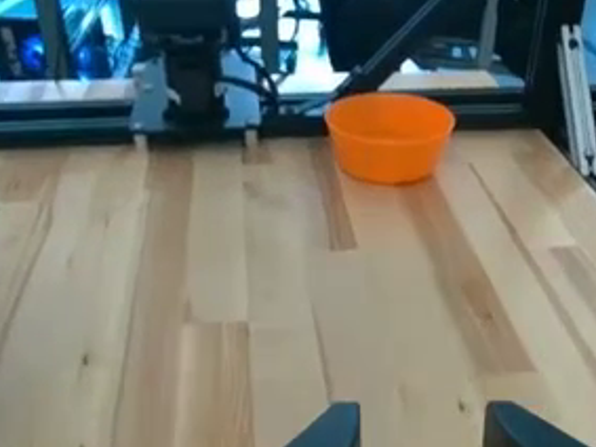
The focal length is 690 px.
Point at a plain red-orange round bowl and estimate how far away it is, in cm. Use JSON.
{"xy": [394, 123], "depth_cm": 68.4}
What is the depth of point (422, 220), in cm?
57.4
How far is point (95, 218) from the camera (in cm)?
56.3
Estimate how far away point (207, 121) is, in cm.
67.2
